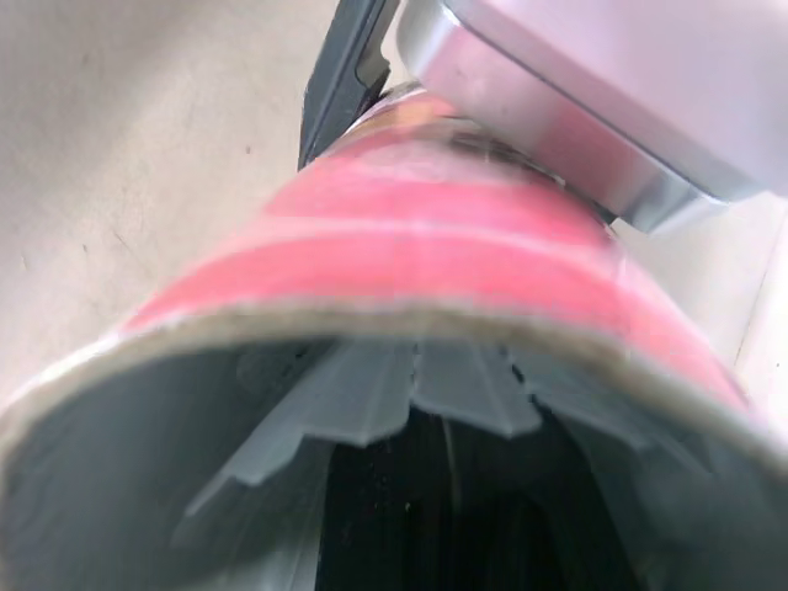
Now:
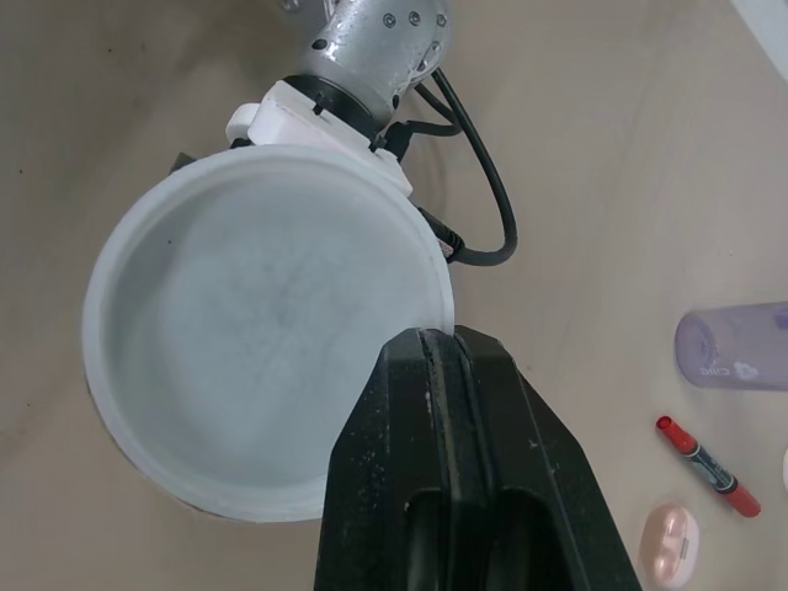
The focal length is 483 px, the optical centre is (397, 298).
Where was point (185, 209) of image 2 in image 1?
moved
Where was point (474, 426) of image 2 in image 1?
on the gripper
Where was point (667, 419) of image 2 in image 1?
out of view
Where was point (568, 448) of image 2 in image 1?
on the gripper
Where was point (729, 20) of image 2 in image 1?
out of view
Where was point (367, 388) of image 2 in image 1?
on the gripper
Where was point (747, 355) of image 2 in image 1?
out of view
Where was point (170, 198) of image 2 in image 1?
moved
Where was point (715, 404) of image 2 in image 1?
out of view
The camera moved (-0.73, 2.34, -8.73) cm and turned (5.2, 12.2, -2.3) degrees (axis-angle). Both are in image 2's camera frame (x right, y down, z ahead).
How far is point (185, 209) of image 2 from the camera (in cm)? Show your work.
Same point in image 1: it moved, so can't triangulate
Estimated depth ≈ 8.7 cm
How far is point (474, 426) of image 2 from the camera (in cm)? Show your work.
Same point in image 1: it moves with the camera, so can't triangulate
Estimated depth ≈ 6.4 cm
